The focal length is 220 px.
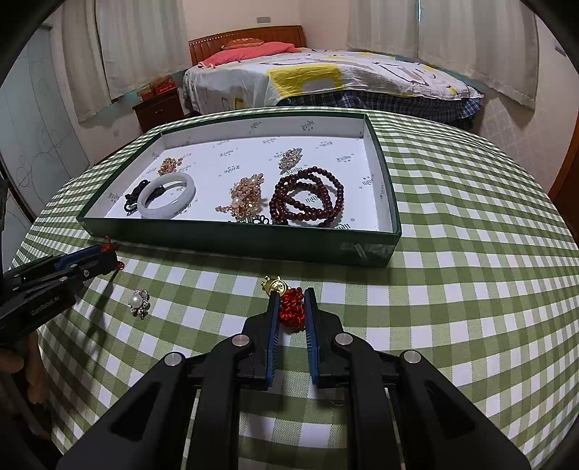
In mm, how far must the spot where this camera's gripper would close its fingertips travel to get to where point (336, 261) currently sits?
40

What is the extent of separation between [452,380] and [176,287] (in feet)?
0.64

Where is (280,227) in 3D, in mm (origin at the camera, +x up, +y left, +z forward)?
(8, 6, 125)

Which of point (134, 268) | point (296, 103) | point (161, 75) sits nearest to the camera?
point (134, 268)

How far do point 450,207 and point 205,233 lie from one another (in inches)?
8.55

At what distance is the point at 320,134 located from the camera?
0.28 m

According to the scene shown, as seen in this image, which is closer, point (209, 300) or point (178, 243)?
point (209, 300)

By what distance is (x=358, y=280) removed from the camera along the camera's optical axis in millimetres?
139

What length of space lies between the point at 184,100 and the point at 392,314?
8.514 ft

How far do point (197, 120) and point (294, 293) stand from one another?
54.5cm

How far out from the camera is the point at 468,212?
16.9 centimetres

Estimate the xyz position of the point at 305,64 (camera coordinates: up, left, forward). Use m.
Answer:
(0.502, -0.036, 0.479)

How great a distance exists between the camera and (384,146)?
255mm

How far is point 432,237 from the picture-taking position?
155mm

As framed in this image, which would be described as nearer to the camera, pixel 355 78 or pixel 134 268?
pixel 134 268

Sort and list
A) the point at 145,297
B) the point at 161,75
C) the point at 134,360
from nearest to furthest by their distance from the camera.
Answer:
the point at 134,360, the point at 145,297, the point at 161,75

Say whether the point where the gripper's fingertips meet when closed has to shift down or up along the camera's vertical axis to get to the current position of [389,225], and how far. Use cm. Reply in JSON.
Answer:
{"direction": "up", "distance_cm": 4.7}

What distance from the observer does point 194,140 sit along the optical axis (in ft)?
1.00

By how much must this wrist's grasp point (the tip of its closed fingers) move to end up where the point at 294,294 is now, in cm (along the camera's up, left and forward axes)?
(0.6, 0.0, -0.1)

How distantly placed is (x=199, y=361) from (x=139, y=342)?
0.306 ft

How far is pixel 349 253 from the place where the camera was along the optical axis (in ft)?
0.44

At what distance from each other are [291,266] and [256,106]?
0.54 m

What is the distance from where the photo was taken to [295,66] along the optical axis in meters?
0.46

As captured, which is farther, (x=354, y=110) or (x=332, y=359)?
(x=354, y=110)

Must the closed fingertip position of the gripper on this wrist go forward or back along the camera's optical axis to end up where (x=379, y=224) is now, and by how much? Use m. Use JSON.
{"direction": "forward", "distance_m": 0.033}

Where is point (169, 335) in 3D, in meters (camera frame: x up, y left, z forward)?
(-0.062, 0.081, 0.122)

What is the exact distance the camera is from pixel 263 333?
0.08 metres
